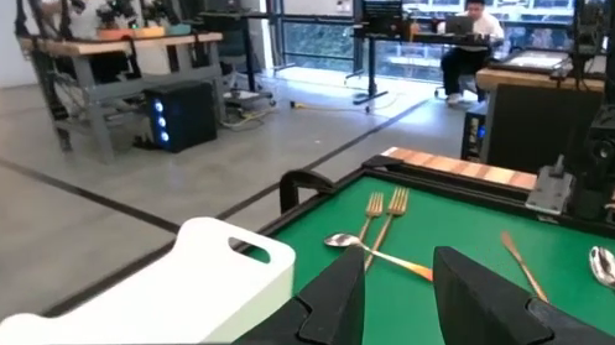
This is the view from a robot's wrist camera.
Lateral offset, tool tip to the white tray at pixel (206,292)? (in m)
0.179 m to the left, roughly.
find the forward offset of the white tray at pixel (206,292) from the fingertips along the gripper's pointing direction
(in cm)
Roughly 26.9 cm ahead of the tips.
